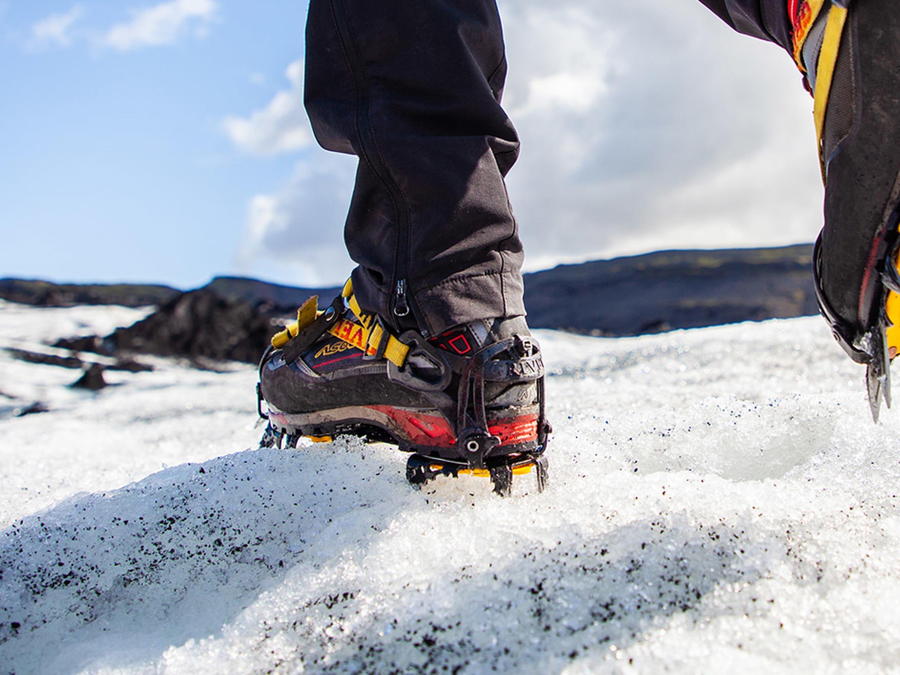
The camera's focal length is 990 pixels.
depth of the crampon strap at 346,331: 0.693 m
